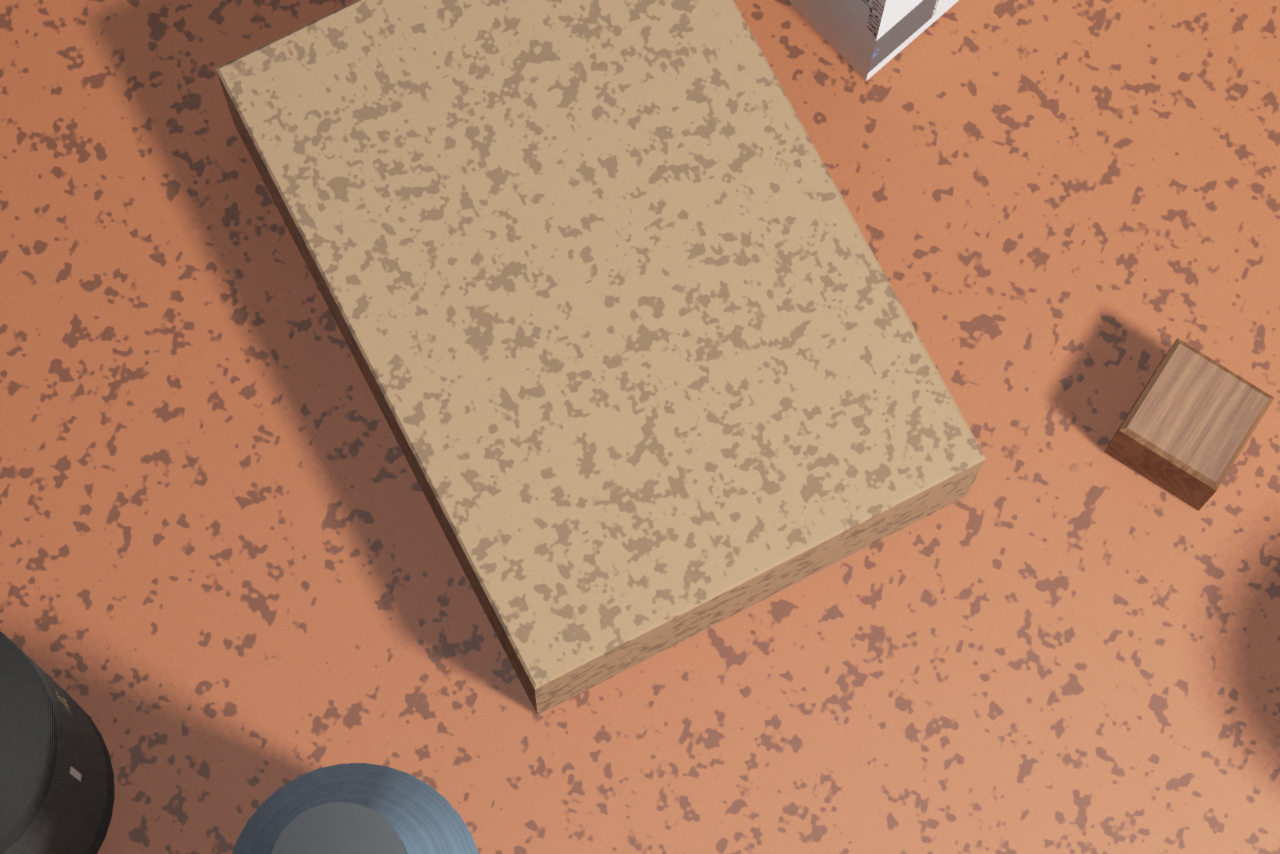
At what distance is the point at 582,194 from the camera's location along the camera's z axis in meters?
0.88

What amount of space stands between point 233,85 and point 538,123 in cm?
8.1

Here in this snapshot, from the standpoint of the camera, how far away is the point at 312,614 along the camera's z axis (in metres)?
0.91

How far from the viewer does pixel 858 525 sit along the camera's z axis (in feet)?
2.85

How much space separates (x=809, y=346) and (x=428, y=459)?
0.10 meters

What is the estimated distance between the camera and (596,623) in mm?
859

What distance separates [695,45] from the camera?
89.4cm

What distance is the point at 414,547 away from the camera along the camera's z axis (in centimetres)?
91.4

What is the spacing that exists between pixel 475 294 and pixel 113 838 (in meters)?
0.17

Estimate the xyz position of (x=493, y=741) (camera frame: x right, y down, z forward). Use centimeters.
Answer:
(-3.9, 8.4, 90.2)

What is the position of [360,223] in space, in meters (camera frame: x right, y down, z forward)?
(-0.073, -0.053, 0.882)

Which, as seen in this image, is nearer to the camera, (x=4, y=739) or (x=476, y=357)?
(x=4, y=739)

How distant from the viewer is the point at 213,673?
905mm

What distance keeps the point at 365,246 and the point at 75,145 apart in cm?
10.7

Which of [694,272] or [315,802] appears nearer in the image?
[315,802]

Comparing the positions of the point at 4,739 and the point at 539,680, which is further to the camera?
the point at 539,680

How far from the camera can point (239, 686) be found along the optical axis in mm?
905
